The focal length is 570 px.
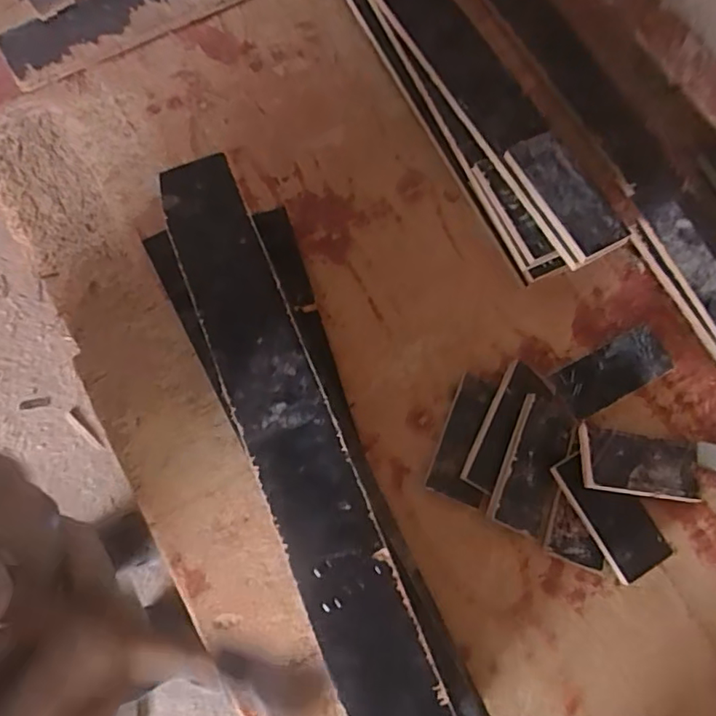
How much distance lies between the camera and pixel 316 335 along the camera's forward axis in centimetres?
60.0

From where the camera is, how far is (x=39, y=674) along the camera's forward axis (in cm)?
25.8

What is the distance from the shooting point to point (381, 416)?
61.6 cm

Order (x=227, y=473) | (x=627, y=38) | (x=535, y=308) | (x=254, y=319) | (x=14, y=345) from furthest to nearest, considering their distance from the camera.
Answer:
1. (x=14, y=345)
2. (x=627, y=38)
3. (x=535, y=308)
4. (x=227, y=473)
5. (x=254, y=319)

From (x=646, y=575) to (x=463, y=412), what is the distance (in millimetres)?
247

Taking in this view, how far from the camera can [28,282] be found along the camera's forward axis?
1.258 m

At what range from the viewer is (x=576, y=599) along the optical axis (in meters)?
0.578

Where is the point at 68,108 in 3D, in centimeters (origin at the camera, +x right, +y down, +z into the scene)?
(-35.2, -30.2, 68.7)

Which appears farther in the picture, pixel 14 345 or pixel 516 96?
pixel 14 345

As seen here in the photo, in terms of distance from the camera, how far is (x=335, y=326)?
2.072ft

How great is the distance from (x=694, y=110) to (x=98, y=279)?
759 mm

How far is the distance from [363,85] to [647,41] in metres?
0.369

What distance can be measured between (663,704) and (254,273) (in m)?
0.573

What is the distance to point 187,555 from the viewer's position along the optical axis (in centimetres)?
57.1

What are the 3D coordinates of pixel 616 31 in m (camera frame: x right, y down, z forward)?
(0.345, -0.435, 0.755)

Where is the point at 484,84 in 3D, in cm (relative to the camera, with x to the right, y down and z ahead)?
(14.5, -31.4, 65.0)

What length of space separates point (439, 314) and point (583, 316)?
0.552ft

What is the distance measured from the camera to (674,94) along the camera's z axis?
28.67 inches

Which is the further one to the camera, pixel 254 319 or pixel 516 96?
pixel 516 96

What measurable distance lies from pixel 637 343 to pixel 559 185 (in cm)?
19.7

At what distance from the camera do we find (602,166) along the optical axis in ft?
2.322

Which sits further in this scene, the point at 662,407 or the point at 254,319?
the point at 662,407

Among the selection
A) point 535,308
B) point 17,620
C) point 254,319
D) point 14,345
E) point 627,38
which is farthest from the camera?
point 14,345
